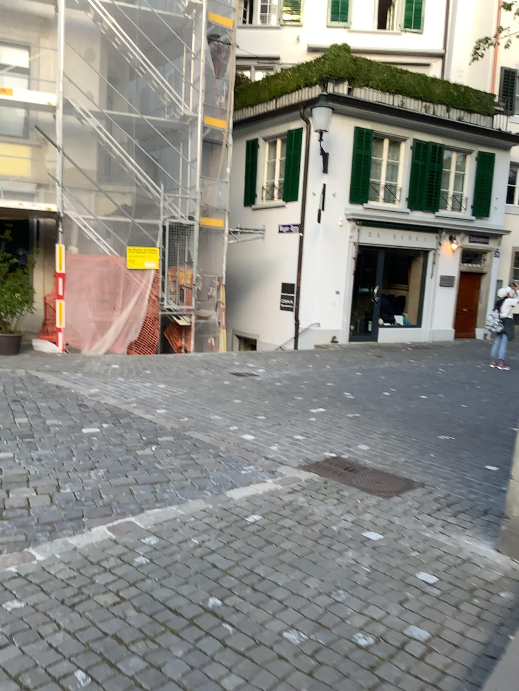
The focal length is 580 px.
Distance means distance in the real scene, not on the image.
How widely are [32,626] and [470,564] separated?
2.31 metres

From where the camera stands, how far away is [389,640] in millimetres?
2508

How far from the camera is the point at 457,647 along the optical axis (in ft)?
8.12

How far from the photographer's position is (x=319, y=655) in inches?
93.3

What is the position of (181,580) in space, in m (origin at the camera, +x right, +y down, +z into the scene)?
(-0.40, 1.24, 2.96)

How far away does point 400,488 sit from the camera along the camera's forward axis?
4.43 m

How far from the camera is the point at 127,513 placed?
3.79 metres

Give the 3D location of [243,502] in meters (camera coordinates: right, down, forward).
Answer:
(-0.11, 1.16, 4.09)

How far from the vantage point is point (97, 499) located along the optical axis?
397cm

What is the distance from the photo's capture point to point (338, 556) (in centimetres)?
332

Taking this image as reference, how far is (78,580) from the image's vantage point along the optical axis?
2.90m

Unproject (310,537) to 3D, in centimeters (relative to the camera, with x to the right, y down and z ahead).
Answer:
(32, 123, 356)

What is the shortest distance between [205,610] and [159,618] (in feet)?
0.71

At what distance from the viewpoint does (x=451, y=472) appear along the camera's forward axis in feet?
15.7
